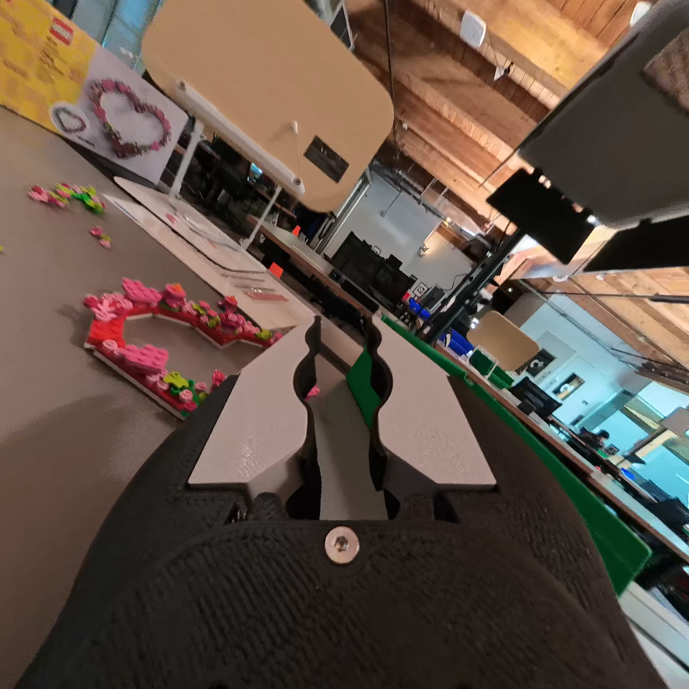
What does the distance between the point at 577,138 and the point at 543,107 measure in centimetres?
444.2

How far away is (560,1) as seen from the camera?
2397 millimetres

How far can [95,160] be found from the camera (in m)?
0.455

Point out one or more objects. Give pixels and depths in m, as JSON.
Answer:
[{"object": "instruction booklet", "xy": [208, 238], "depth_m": 0.482}]

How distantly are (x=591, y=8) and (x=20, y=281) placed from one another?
13.150 feet

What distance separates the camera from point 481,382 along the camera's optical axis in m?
1.572

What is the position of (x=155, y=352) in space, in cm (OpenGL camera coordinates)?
(-12.4, -0.5, -19.0)

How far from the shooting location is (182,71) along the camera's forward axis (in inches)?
16.26

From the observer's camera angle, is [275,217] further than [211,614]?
Yes

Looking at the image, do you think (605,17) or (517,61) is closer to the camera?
(605,17)

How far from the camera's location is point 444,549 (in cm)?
4.9

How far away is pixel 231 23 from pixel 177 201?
0.878ft

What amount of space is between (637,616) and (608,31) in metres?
3.896

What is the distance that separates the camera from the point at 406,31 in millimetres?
3744

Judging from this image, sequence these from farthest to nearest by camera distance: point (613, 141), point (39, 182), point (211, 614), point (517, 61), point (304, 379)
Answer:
point (517, 61)
point (613, 141)
point (39, 182)
point (304, 379)
point (211, 614)

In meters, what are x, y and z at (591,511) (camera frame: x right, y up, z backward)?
(0.258, -0.175, -0.303)

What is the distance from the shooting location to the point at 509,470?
0.217ft

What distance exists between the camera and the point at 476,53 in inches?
134.09
